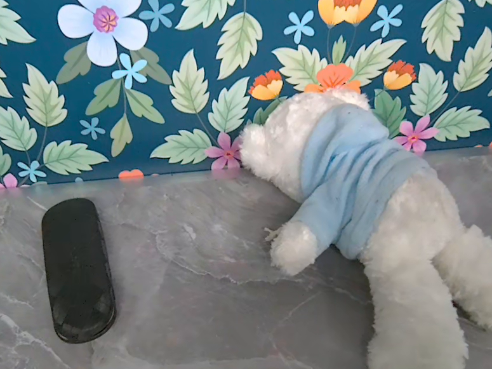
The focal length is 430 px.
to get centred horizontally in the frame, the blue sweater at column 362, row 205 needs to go left.
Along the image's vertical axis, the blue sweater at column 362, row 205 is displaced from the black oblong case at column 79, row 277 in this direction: up.
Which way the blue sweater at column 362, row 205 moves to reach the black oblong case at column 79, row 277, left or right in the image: left.
